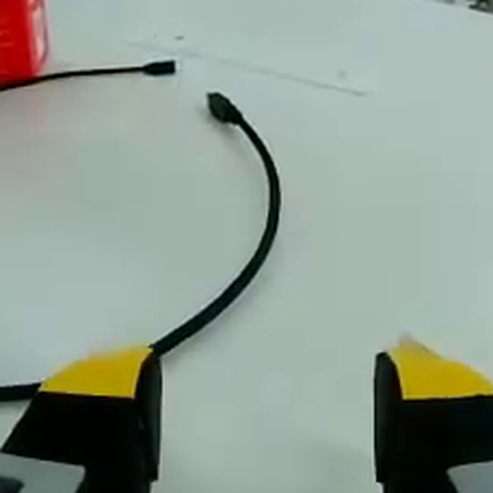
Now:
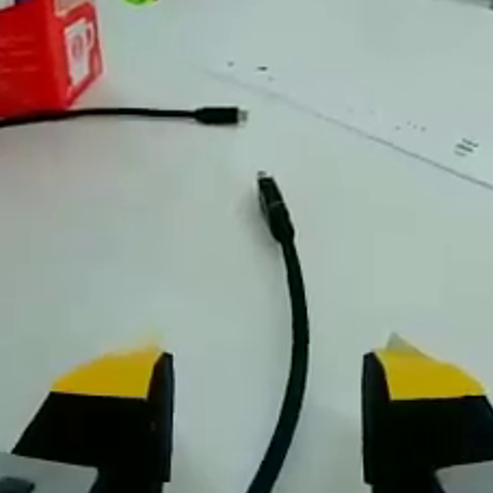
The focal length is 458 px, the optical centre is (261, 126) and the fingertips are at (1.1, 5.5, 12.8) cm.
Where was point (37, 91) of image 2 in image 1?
[11, 64]
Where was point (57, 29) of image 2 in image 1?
[28, 12]
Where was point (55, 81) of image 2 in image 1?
[28, 53]
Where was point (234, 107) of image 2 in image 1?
[172, 60]
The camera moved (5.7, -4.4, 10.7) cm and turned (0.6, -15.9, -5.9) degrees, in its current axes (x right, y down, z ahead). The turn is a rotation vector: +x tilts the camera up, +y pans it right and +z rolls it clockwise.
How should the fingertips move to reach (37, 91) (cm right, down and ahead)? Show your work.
Same point in image 1: (11, 64)
Lens distortion: too large to triangulate
Depth ≈ 30.9 cm
Right of the camera ≈ -16.5 cm
Down from the camera ≈ -2.5 cm
From the fingertips = (right, down, depth) − fingertips = (-16.5, -2.5, 30.9) − (1.1, 5.5, 12.8) = (-17.6, -8.0, 18.1) cm
Would closing now pinch that exact spot? no
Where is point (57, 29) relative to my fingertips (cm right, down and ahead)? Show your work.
Same point in image 1: (28, 12)
Lens distortion: too large to triangulate
Depth ≈ 30.2 cm
Right of the camera ≈ -14.7 cm
Down from the camera ≈ -7.0 cm
From the fingertips = (right, down, depth) − fingertips = (-14.7, -7.0, 30.2) − (1.1, 5.5, 12.8) = (-15.8, -12.5, 17.4) cm
Would closing now pinch that exact spot? no
